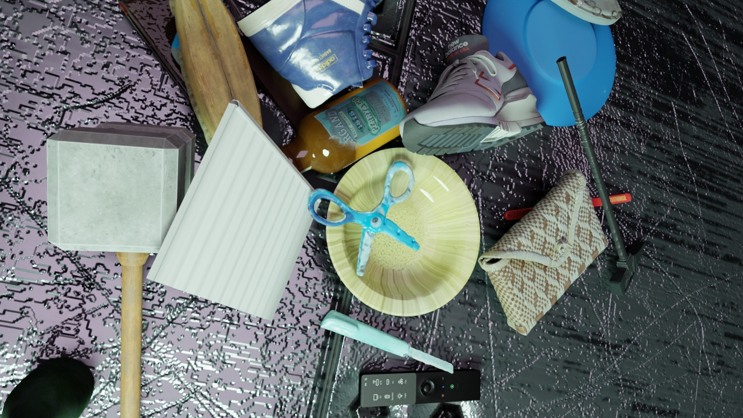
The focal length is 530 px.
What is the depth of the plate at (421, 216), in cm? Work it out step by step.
Edges: (402, 148), (402, 316)
Actual size across the line of sight ~ 19.0 cm
Size in the image = 316 - 148 = 168 px
Distance = focal length * actual size / size in the image = 530 * 19.0 / 168 = 59.9 cm
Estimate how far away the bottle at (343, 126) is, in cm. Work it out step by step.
Edges: (292, 160), (402, 96)
Actual size across the line of sight ~ 13.6 cm
Size in the image = sqrt((402 - 292)**2 + (160 - 96)**2) = 127 px
Distance = focal length * actual size / size in the image = 530 * 13.6 / 127 = 56.8 cm
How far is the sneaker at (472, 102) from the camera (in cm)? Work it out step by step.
Edges: (400, 122), (544, 122)
Actual size across the line of sight ~ 16.5 cm
Size in the image = 544 - 400 = 144 px
Distance = focal length * actual size / size in the image = 530 * 16.5 / 144 = 60.7 cm
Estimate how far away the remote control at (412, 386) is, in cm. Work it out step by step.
Edges: (358, 391), (480, 385)
Actual size across the line of sight ~ 13.8 cm
Size in the image = sqrt((480 - 358)**2 + (391 - 385)**2) = 122 px
Distance = focal length * actual size / size in the image = 530 * 13.8 / 122 = 60.0 cm
